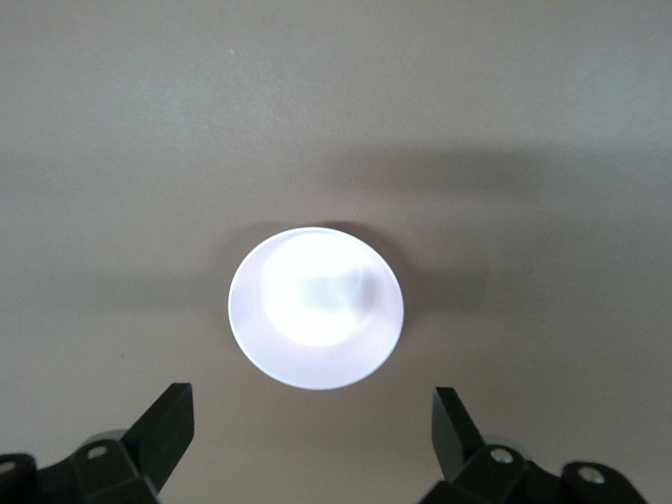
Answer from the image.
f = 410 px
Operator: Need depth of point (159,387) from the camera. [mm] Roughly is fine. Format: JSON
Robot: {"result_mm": 347}
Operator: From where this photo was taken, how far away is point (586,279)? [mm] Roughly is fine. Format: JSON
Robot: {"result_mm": 308}
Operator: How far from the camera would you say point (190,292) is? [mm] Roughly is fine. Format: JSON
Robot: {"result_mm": 322}
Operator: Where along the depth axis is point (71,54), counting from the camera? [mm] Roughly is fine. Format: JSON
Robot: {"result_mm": 276}
